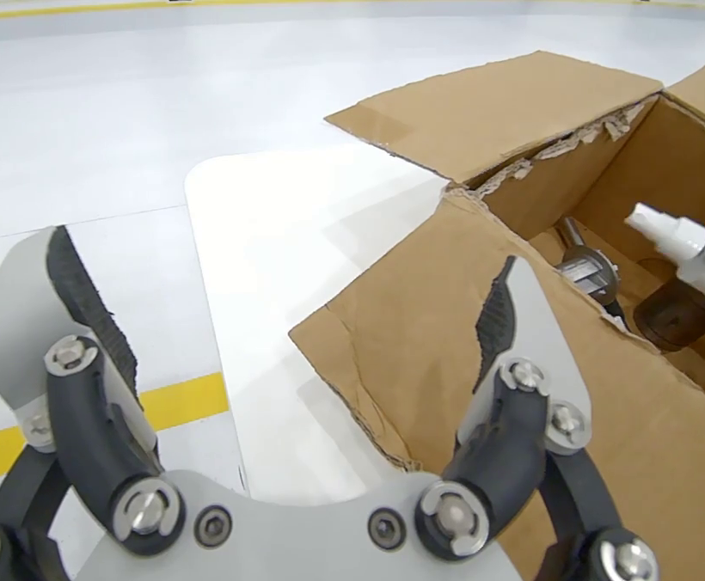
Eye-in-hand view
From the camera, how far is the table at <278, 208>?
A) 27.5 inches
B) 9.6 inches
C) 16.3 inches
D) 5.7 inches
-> C)
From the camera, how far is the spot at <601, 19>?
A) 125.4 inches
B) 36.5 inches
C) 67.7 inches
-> A)
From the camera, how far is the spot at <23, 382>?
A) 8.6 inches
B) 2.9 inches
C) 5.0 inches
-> B)
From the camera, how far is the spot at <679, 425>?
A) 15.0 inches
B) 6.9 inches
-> B)
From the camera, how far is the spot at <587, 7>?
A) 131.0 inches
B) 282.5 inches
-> A)
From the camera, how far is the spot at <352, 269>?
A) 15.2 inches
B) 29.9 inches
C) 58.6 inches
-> A)
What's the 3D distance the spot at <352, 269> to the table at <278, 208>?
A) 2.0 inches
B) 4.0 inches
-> B)
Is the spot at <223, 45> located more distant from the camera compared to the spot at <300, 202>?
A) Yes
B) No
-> A)
